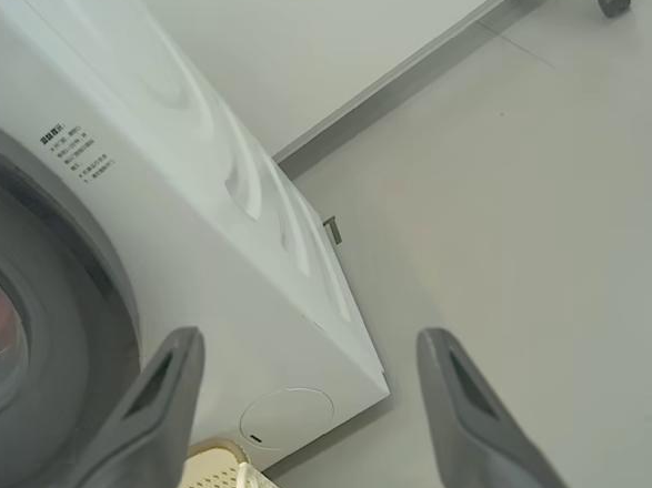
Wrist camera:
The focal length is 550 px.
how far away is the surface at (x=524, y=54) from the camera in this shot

99 cm

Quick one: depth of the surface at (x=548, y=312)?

61 cm

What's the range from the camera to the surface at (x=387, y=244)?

85 cm

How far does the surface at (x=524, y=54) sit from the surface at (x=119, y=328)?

84 cm

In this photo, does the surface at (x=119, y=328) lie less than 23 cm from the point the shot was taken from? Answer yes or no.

no

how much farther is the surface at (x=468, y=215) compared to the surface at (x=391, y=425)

17 cm

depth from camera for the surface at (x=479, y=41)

110 cm

